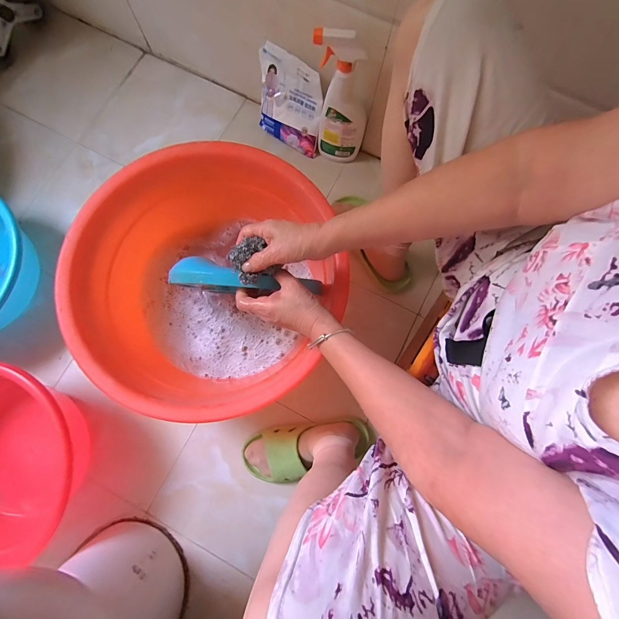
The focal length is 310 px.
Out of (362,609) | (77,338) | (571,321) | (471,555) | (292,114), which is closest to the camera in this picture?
(362,609)

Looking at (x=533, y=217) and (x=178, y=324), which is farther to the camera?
(x=178, y=324)

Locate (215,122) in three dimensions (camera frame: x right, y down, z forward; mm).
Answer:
(-224, -442, 743)

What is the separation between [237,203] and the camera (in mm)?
637

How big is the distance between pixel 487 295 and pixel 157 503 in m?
0.683

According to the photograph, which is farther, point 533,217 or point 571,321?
point 533,217

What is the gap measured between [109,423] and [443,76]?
766 millimetres

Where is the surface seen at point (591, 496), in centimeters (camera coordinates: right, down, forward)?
(16.2, 10.7, 18.0)

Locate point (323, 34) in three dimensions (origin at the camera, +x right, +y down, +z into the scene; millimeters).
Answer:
(21, -423, 483)

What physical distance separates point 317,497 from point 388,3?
2.183ft

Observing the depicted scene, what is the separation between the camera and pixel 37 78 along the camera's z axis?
2.632 feet

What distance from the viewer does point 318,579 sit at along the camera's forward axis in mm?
215

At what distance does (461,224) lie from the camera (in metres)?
0.330

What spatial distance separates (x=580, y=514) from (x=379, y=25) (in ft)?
2.128

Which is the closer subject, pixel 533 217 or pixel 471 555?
pixel 471 555

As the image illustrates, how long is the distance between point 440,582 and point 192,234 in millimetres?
650

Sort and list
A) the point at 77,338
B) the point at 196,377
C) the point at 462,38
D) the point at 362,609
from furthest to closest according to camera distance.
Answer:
the point at 196,377 → the point at 77,338 → the point at 462,38 → the point at 362,609

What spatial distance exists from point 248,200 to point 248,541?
0.662m

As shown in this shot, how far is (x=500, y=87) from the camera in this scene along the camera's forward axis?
295mm

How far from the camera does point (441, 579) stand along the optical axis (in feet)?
0.753

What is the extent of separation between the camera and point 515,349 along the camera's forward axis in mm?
254

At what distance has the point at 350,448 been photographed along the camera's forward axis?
1.674ft

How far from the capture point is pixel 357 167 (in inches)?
29.38
